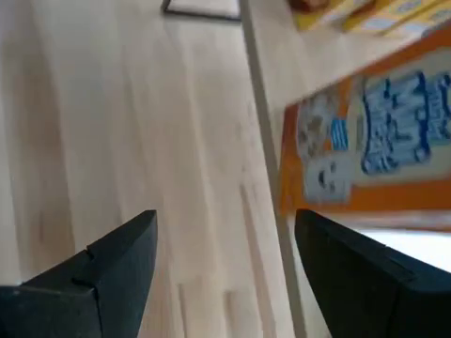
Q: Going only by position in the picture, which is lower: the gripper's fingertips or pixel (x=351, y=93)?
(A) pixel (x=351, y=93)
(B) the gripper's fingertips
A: (B)
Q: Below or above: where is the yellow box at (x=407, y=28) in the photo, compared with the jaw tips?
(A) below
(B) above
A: (B)
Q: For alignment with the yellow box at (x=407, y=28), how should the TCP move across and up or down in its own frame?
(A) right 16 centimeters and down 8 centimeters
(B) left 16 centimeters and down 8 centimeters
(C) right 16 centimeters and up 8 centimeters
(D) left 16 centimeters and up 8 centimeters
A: (C)
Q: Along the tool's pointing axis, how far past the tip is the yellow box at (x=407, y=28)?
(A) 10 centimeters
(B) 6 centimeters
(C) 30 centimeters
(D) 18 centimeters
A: (D)
